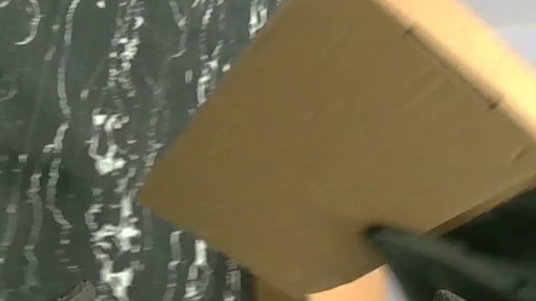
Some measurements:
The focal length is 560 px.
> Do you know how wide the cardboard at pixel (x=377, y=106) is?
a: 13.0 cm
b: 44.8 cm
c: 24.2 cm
a
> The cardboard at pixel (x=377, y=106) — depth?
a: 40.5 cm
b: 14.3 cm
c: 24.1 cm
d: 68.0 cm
c
